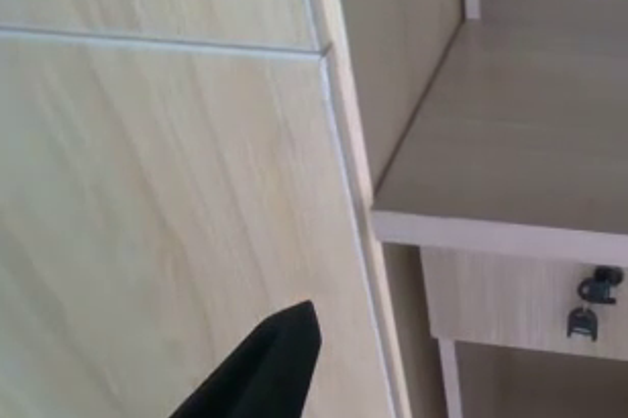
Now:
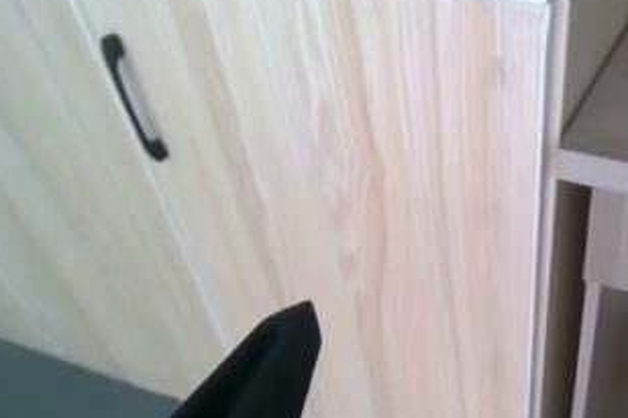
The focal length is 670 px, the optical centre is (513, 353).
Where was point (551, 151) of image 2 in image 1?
[366, 214]
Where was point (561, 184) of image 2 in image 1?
[385, 245]
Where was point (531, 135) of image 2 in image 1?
[339, 200]
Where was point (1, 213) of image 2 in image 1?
out of view
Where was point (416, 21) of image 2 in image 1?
[179, 90]
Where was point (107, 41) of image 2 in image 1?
out of view
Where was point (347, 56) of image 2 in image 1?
[110, 133]
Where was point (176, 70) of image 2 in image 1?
out of view
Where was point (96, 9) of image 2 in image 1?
out of view
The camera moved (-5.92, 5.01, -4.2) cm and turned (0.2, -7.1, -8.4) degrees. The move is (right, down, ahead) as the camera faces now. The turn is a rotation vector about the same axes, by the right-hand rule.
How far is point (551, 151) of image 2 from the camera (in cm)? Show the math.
In image 1: (366, 214)
Lens distortion: small
Without the rotation = (366, 214) rotated by (-0.2, 7.1, 8.4) degrees = (472, 205)
Parallax in x = 472 - 551 = -79 px
Pixels from centre = 472 - 513 = -41 px
Depth = (focal length * move right - pixels from centre * move ahead) / parallax = (670 * (-5.92) - (-41) * (-4.2)) / (-79) = (-3966.4 - 172.2) / (-79) = -4138.6 / (-79) = 52.4 cm
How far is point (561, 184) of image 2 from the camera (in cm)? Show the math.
In image 1: (385, 245)
Lens distortion: small
Without the rotation = (385, 245) rotated by (-0.2, 7.1, 8.4) degrees = (486, 238)
Parallax in x = 486 - 561 = -75 px
Pixels from centre = 486 - 513 = -27 px
Depth = (focal length * move right - pixels from centre * move ahead) / parallax = (670 * (-5.92) - (-27) * (-4.2)) / (-75) = (-3966.4 - 113.4) / (-75) = -4079.8 / (-75) = 54.4 cm
